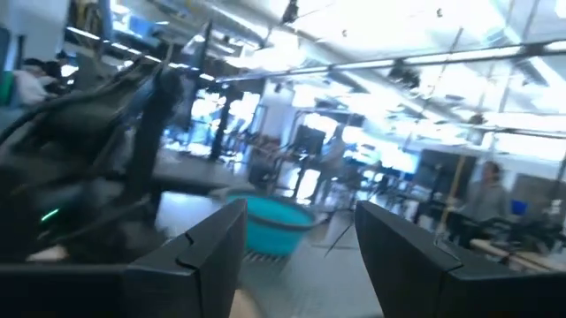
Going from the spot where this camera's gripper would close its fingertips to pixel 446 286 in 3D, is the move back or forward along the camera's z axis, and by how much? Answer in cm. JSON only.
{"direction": "back", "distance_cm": 5.2}

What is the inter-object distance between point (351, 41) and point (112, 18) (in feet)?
9.694

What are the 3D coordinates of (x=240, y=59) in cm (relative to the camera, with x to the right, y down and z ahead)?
(-54.9, -138.8, 392.2)

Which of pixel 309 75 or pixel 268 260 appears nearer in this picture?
pixel 268 260

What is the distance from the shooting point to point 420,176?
3054 mm

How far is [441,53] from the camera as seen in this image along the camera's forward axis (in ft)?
10.096

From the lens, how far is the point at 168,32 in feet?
11.871

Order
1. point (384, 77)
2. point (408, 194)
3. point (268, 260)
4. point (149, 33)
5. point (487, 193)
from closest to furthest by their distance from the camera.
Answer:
point (268, 260) → point (487, 193) → point (408, 194) → point (149, 33) → point (384, 77)

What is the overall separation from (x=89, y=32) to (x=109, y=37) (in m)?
0.209

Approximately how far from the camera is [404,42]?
3.288 m

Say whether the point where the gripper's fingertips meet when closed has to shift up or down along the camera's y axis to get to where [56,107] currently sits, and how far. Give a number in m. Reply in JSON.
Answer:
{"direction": "up", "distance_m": 0.073}

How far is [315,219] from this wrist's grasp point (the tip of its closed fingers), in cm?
48.1

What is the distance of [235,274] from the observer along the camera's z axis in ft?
0.289

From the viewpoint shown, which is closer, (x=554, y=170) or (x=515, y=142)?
(x=554, y=170)

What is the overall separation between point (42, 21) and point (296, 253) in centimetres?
419.8

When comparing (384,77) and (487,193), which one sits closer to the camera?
(487,193)

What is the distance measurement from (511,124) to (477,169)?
1.893 metres

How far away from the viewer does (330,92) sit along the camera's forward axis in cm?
424.7

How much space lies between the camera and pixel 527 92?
382.2 cm

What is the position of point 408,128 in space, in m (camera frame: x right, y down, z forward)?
(1.856, -0.467, 4.137)

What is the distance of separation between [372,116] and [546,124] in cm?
222.4

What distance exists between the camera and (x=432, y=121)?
413.5cm

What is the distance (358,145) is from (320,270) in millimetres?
3776

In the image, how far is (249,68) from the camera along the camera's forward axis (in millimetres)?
3984

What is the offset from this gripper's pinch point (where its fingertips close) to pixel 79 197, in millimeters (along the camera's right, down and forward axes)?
(-210, 18, 172)

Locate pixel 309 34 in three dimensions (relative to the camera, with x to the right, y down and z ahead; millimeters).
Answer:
(386, -1691, 3805)

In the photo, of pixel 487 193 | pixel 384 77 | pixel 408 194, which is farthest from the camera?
pixel 384 77
